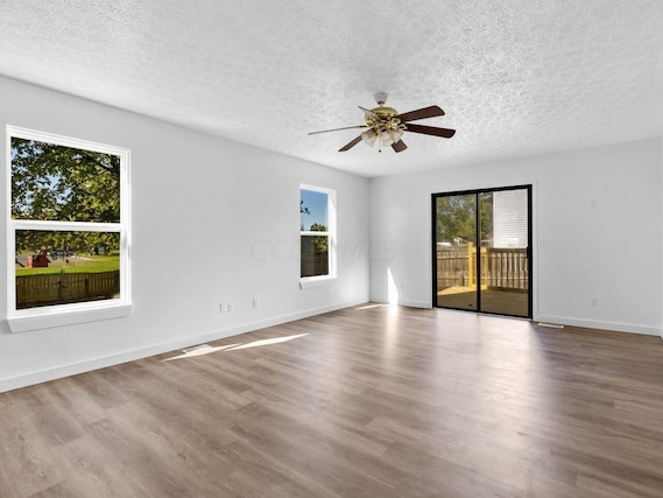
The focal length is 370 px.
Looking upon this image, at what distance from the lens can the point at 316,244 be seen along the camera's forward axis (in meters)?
6.46

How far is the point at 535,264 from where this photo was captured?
5.77 m

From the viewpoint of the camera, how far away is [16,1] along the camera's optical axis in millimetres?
2078

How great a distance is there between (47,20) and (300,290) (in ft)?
14.6

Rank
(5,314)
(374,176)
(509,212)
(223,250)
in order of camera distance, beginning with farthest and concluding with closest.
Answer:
(374,176) → (509,212) → (223,250) → (5,314)

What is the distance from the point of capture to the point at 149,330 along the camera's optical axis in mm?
3979

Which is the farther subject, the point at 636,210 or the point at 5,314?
the point at 636,210

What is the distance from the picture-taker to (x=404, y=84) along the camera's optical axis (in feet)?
10.4

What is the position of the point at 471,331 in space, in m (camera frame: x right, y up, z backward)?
(1.90, -1.13, -5.07)

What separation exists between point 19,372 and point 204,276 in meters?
1.94

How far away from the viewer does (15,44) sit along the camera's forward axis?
2525 millimetres

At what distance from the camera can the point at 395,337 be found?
481cm

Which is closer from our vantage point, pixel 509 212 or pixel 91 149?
pixel 91 149

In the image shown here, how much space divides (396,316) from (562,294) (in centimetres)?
246

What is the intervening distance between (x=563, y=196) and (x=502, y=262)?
1.53 metres

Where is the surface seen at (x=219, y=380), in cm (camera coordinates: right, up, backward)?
(-100, -118, -328)

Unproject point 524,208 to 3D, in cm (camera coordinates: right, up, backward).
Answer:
(312, 66, -605)

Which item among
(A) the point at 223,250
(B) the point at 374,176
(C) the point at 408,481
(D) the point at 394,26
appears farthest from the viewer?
(B) the point at 374,176

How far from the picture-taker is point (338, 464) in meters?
2.05

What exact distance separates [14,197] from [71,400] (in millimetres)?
1813

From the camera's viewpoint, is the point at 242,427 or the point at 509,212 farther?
the point at 509,212

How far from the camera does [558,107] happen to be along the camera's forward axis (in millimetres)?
3757

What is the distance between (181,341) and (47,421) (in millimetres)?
1766
